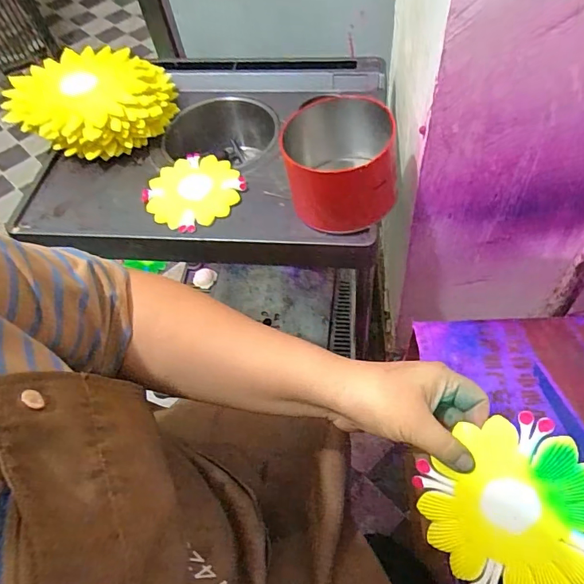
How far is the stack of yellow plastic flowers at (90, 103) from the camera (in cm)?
64.8
